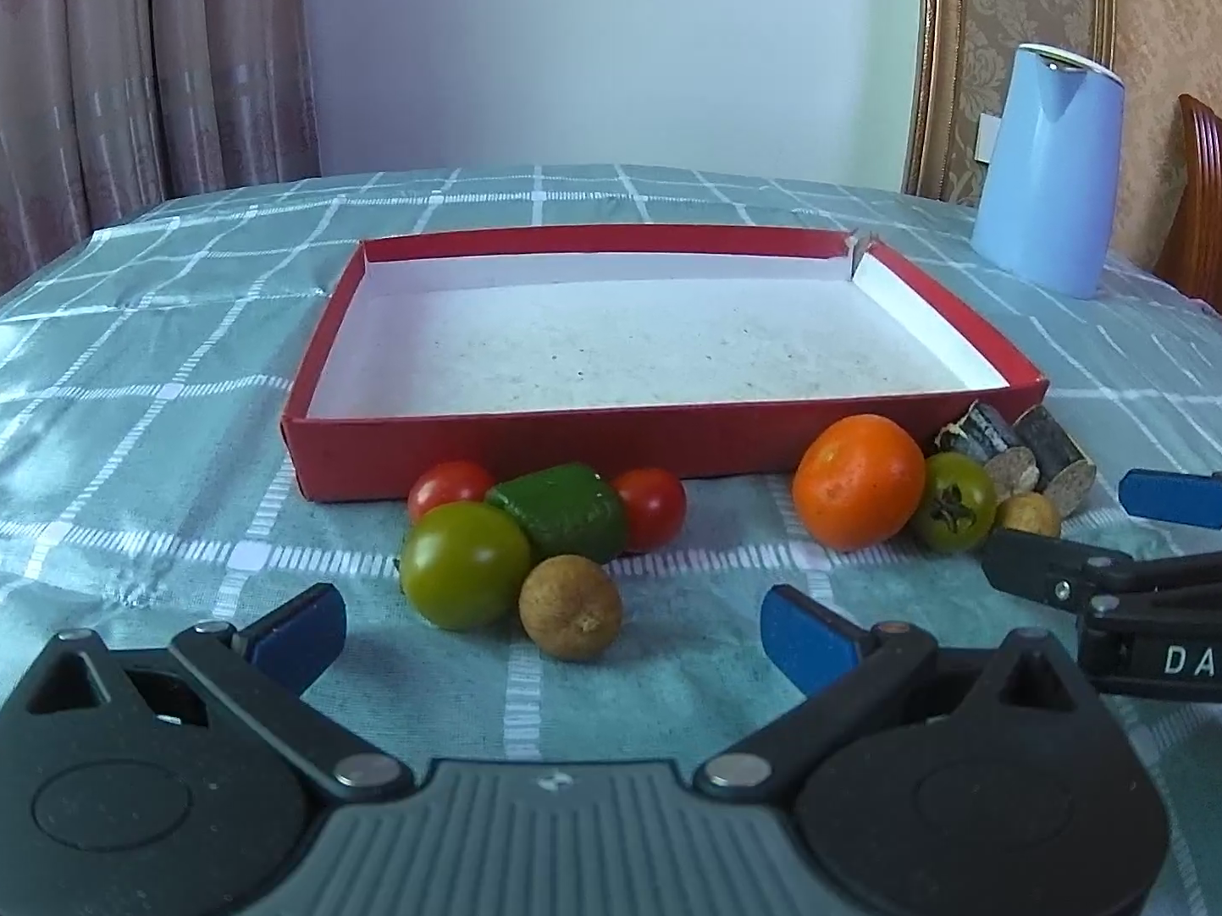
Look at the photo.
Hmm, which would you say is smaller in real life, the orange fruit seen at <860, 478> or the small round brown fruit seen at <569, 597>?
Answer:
the small round brown fruit
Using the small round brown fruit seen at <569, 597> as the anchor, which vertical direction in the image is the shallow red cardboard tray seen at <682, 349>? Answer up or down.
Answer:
up
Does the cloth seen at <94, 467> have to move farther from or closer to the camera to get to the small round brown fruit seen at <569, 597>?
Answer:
closer
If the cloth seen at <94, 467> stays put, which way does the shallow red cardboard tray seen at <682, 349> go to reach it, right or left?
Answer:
left
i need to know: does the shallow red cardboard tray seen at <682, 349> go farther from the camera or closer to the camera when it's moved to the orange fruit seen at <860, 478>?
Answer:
closer
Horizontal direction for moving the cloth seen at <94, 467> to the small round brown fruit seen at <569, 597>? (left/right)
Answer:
right
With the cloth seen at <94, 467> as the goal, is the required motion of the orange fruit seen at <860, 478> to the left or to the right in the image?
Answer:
left
